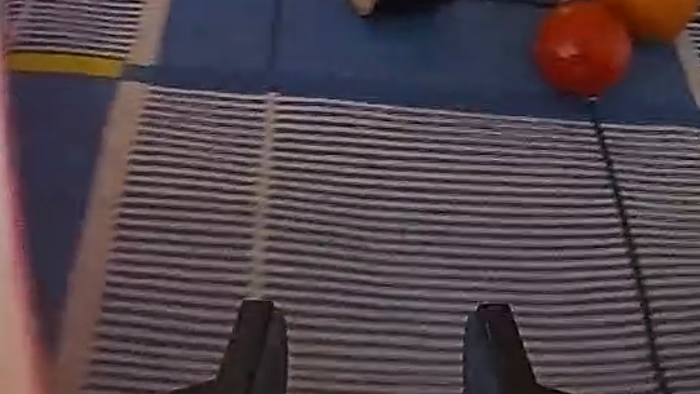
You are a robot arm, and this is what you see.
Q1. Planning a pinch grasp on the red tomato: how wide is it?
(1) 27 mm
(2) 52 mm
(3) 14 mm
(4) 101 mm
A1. 1

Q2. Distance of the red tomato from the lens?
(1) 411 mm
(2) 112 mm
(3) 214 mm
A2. 3

